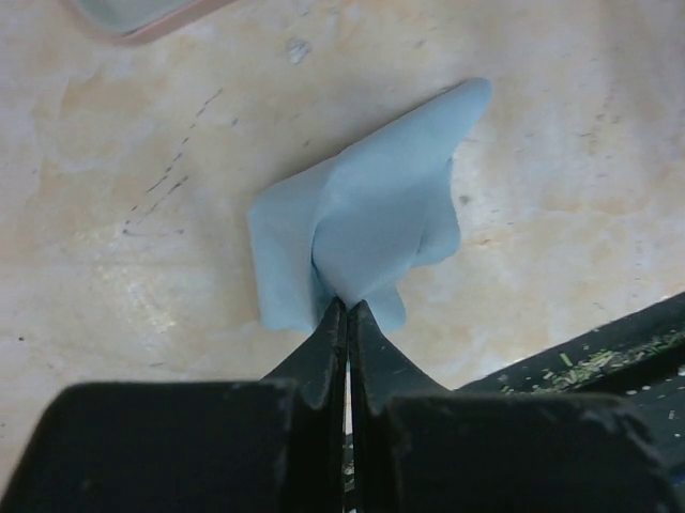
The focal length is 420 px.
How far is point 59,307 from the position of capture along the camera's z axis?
0.17 metres

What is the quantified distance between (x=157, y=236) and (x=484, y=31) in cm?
15.4

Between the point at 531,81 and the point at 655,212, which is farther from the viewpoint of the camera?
the point at 655,212

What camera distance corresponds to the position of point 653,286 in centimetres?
20.1

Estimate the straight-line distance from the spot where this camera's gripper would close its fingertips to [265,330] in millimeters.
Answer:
51

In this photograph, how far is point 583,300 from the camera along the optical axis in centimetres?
19.8

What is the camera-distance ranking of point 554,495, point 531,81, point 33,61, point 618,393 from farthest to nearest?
point 618,393
point 531,81
point 33,61
point 554,495

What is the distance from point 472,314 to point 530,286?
3.0 cm

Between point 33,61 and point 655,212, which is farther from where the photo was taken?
point 655,212

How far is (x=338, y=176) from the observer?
5.85 inches

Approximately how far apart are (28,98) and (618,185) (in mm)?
242

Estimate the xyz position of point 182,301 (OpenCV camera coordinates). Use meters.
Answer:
(-0.069, 0.019, 0.175)

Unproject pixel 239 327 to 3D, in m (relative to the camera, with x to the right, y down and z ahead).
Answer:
(-0.047, 0.030, 0.181)

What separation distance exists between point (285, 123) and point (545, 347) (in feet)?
0.52

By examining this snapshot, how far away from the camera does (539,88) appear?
0.17m

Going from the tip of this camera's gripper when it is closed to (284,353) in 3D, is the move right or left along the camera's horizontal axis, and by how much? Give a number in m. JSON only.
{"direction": "left", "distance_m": 0.029}

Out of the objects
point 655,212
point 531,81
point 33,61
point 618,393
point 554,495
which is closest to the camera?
point 554,495

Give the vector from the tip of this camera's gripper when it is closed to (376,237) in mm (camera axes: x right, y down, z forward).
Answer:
(9, -26, 0)

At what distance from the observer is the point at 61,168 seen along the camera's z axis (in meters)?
0.16

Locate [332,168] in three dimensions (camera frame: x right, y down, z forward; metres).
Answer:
(-0.006, -0.032, 0.150)

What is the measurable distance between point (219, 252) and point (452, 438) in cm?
15.4

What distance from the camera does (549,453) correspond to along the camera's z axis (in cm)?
3.1

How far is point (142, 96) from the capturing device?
0.15 m

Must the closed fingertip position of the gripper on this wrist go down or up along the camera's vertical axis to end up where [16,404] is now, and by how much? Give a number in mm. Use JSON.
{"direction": "down", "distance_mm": 44}

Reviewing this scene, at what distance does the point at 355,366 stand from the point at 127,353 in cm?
13.1

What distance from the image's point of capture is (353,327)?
11.7 cm
